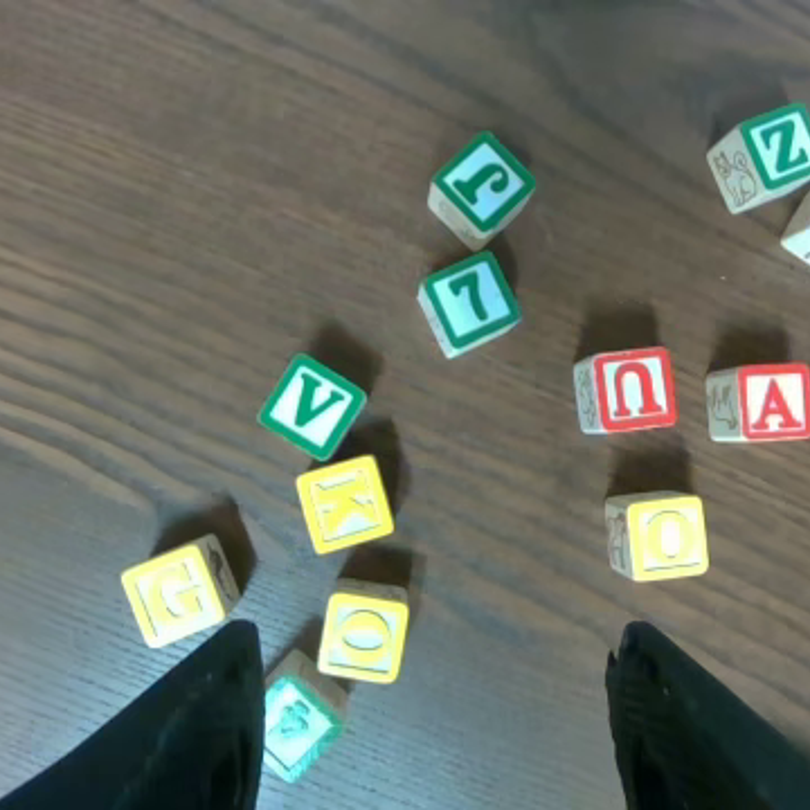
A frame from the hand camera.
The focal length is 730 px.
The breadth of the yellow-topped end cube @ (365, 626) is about 2.9 centimetres.
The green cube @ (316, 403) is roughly 3.1 centimetres across.
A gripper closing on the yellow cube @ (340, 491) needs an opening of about 3.0 centimetres.
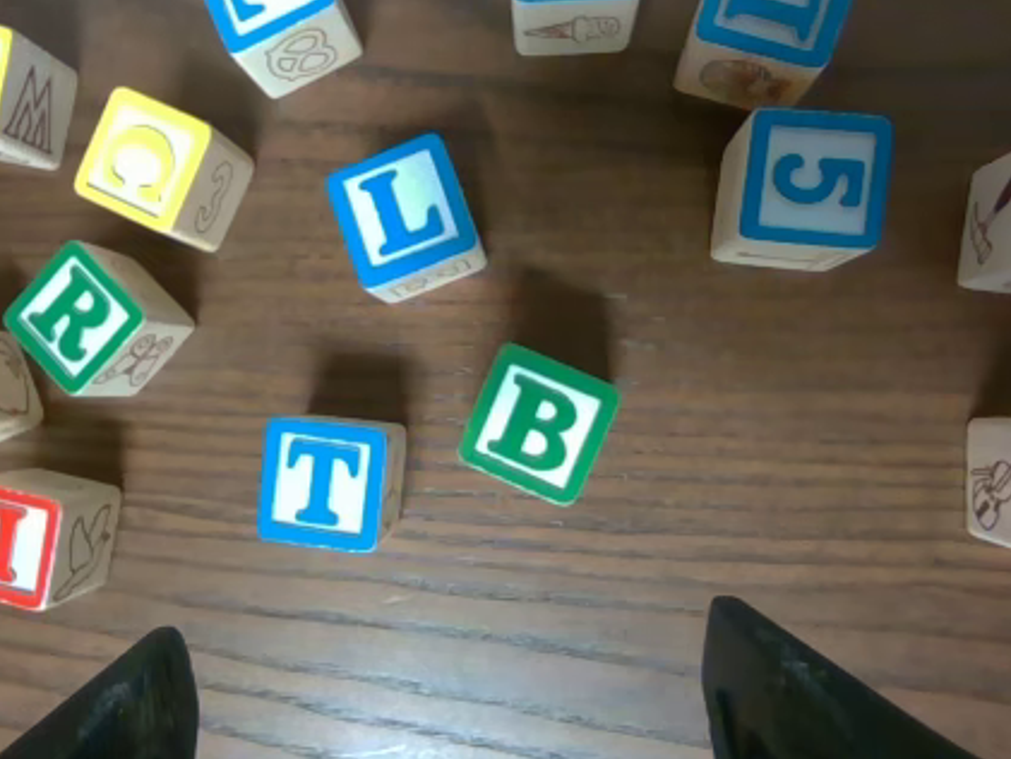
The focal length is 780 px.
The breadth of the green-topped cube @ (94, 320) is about 3.9 centimetres.
